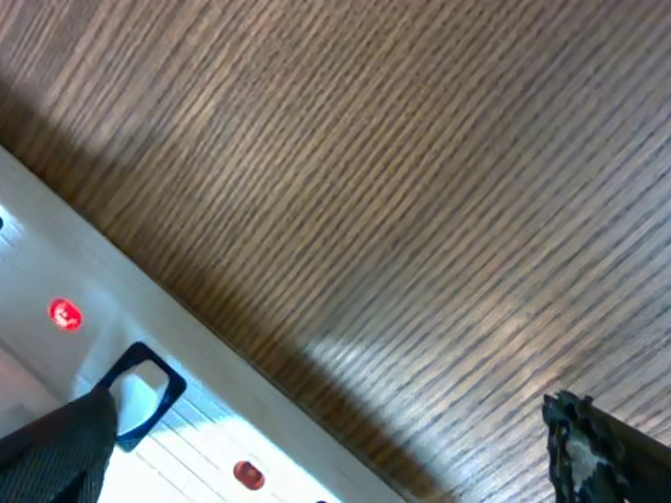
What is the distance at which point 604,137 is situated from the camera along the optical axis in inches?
3.56

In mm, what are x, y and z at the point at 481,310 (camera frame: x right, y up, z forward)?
(33, -13, 103)

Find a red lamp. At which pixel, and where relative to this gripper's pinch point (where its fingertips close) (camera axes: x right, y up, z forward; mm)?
(65,315), offset (-59, 21, 4)

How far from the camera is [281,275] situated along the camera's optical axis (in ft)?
0.36

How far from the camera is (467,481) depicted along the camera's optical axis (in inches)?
4.47

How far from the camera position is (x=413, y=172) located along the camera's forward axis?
0.10 meters

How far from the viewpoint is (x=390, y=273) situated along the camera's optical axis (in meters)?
0.10

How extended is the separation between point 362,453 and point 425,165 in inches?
2.92

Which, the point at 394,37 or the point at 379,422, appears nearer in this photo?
the point at 394,37

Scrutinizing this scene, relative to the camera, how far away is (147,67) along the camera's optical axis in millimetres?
104

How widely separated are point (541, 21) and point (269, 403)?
0.10 m

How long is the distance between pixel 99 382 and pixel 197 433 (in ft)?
0.08

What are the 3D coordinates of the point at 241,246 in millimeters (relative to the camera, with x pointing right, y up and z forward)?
(-23, 1, 110)

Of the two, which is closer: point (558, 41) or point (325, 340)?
point (558, 41)

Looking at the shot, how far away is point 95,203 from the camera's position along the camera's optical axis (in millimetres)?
114

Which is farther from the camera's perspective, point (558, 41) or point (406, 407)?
point (406, 407)

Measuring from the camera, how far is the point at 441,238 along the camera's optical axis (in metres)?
0.10

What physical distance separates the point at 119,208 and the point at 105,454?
0.188 feet

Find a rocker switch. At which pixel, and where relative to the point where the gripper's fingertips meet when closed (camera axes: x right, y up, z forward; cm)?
[139,391], offset (-4.1, 0.5, 0.2)
